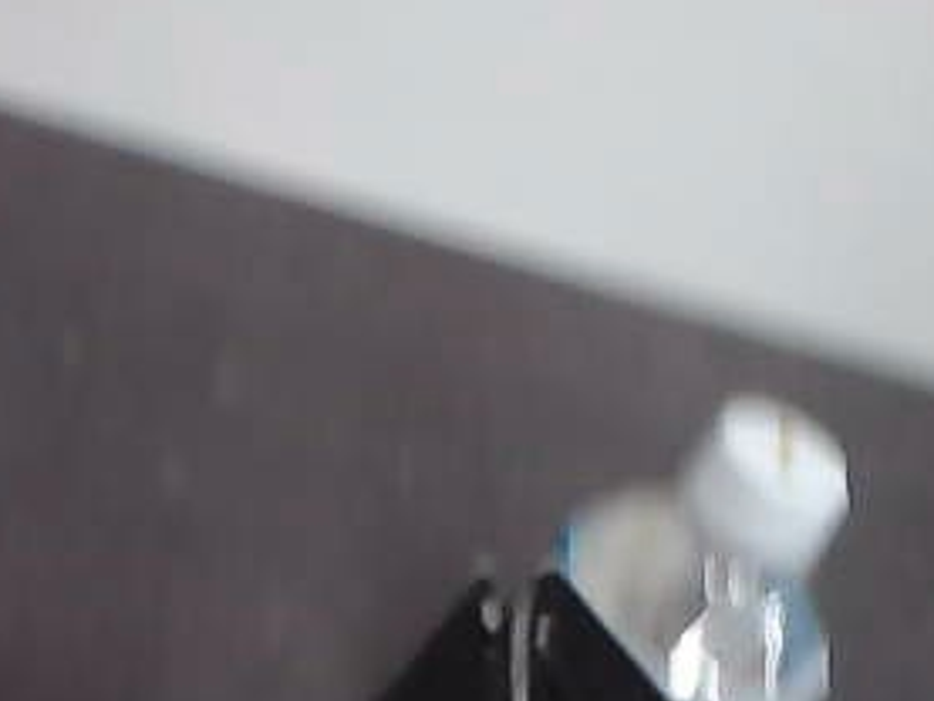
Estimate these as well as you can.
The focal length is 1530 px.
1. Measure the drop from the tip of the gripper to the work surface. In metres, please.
0.279 meters
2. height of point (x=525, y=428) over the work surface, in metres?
0.000 meters
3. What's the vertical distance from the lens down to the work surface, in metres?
0.356 meters
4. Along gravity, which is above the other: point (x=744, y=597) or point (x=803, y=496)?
point (x=803, y=496)
